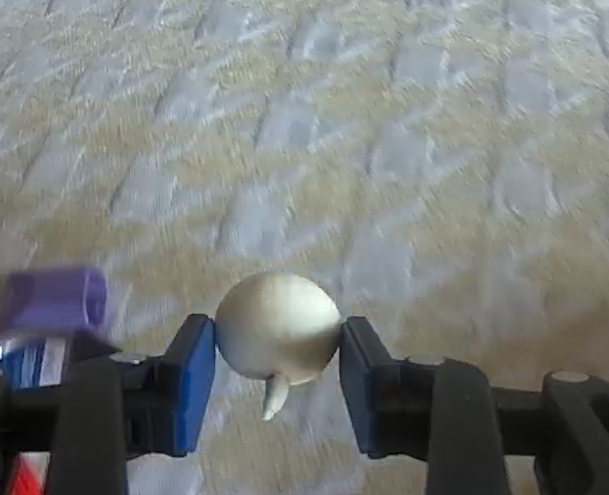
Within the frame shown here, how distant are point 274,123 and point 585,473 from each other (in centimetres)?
19.3

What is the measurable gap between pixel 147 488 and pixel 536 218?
0.490 ft

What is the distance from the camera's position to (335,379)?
19.3cm

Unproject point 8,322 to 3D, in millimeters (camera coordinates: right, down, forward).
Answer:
(-96, 26, 200)

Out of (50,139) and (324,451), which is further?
(50,139)

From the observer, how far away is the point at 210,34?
0.887ft

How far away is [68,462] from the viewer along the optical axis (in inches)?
2.62

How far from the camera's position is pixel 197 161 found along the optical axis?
23.8 cm

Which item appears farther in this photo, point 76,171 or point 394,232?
point 76,171

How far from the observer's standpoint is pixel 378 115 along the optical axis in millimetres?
240

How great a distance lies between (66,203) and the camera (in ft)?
0.771

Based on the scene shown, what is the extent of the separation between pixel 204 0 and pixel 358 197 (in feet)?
0.421

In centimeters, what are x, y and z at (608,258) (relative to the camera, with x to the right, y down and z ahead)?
(10.0, 0.5, 20.2)

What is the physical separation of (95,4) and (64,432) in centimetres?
26.8

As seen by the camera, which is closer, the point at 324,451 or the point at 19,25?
the point at 324,451

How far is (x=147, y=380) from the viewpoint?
0.104 meters

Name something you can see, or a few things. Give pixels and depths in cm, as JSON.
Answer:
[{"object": "cream ball", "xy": [276, 323], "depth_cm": 13.2}]

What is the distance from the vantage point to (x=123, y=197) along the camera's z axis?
23.3 centimetres
